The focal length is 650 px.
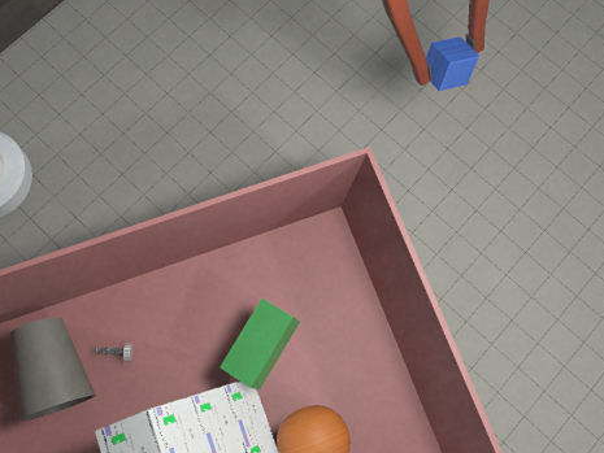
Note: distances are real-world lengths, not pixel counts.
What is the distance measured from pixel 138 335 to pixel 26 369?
0.403ft

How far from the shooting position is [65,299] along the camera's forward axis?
69.5 cm

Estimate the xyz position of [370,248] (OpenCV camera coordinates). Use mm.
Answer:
(72, 23, 694)

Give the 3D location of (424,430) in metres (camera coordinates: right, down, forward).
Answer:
(0.128, 0.215, 0.701)

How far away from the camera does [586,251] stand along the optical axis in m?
0.77

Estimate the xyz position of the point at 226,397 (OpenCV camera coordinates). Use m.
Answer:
(-0.071, 0.162, 0.614)

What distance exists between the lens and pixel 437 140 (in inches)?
31.23

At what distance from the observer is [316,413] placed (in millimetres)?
637

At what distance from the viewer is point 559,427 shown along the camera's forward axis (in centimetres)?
71.7

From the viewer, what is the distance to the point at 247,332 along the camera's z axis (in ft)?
2.10

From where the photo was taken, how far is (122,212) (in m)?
0.74

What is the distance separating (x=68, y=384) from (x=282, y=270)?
255mm

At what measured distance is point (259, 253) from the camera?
2.412 ft

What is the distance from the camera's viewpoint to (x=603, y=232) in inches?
30.70
